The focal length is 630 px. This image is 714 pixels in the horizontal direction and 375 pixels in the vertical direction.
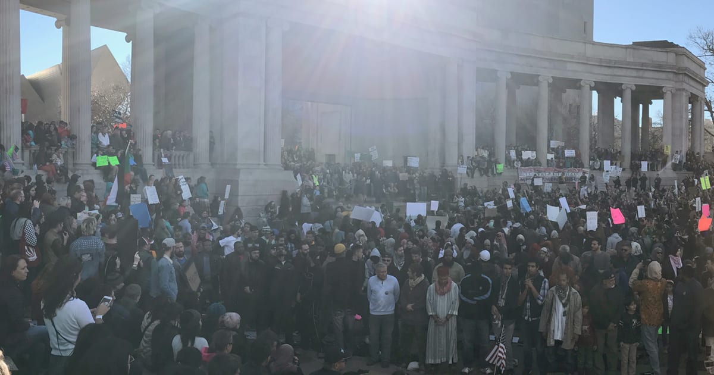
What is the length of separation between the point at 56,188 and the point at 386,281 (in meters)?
13.7

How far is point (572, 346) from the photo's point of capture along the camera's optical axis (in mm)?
9711

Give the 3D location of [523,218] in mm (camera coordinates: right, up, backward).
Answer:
(6039, -1109, -22734)

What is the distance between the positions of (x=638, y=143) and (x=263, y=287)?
176 feet

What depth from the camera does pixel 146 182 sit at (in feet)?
72.0

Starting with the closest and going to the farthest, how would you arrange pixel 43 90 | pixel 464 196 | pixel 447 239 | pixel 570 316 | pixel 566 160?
pixel 570 316, pixel 447 239, pixel 464 196, pixel 566 160, pixel 43 90

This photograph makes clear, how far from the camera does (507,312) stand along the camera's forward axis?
32.9ft

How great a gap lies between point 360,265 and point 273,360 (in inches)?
176

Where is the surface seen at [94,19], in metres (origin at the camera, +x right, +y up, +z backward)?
(-12.20, 7.83, -29.25)

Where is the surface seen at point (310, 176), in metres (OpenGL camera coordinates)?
(-2.03, 0.48, -27.25)

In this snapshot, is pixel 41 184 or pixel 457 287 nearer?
pixel 457 287

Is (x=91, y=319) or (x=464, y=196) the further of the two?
(x=464, y=196)

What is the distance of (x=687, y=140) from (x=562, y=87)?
41.7 ft

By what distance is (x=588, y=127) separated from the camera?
148 feet

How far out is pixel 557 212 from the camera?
17.5 metres

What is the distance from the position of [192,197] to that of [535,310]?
15.7 metres

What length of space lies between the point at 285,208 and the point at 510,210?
8.55 metres

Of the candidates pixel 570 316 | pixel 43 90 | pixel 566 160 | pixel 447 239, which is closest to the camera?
pixel 570 316

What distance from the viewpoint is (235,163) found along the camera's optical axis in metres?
26.0

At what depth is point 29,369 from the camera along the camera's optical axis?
7320 millimetres

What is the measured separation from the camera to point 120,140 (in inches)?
885

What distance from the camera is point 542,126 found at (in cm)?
4353
